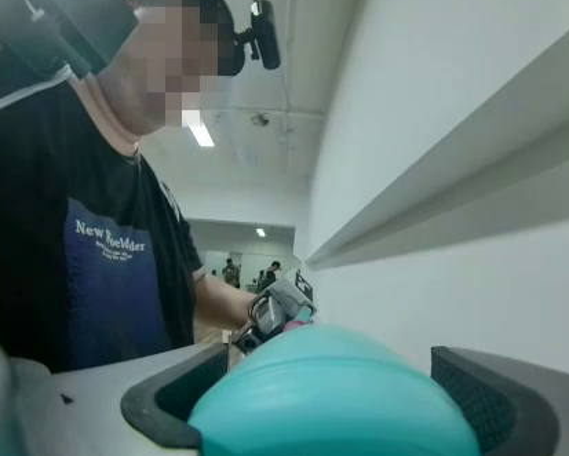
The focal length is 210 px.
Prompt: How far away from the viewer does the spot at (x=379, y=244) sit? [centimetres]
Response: about 87.1 cm

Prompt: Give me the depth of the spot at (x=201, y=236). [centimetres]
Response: about 677.0 cm

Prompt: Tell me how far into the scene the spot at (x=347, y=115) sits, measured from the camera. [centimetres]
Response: about 104.1 cm

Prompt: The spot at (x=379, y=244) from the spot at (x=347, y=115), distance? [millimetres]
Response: about 722 mm

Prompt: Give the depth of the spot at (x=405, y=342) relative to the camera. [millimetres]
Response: about 550 mm

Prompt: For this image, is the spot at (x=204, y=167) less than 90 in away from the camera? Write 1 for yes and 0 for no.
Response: 0

